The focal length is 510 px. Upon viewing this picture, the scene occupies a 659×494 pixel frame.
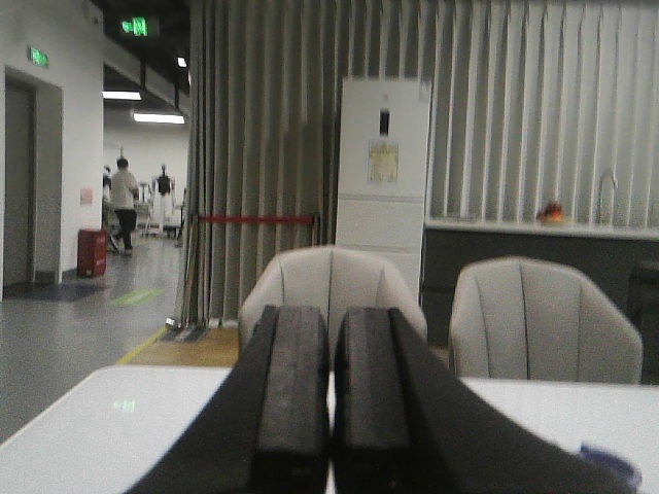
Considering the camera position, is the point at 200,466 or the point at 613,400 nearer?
the point at 200,466

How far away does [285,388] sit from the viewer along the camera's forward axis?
3.40 inches

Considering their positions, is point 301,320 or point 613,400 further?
point 613,400

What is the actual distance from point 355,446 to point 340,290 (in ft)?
4.137

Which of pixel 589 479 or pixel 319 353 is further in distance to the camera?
pixel 319 353

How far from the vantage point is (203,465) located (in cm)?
6.6

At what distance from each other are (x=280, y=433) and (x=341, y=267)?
1.279 m

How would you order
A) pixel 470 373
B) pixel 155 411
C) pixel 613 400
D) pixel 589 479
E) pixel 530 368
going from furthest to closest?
pixel 530 368 > pixel 470 373 > pixel 613 400 > pixel 155 411 > pixel 589 479

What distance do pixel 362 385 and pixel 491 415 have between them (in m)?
0.023

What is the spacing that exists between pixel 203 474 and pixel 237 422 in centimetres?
1.1

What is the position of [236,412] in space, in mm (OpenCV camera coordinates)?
(-14, 28, 78)

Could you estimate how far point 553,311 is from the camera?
51.51 inches

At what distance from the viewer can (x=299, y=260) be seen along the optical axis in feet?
4.352

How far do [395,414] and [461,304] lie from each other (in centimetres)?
122.7

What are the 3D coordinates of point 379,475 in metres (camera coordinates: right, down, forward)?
(0.008, 0.038, 0.079)

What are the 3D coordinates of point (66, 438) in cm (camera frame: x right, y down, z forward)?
(-30.3, 24.5, 59.0)

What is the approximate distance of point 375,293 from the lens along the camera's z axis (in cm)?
130.9

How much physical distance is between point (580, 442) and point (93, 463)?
59.1 centimetres

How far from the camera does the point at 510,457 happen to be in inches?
2.64

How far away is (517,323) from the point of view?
1.314m

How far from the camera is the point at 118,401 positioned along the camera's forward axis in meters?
0.702

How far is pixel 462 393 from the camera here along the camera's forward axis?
0.082 meters

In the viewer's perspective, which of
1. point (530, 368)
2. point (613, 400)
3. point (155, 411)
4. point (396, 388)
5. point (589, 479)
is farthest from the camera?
point (530, 368)
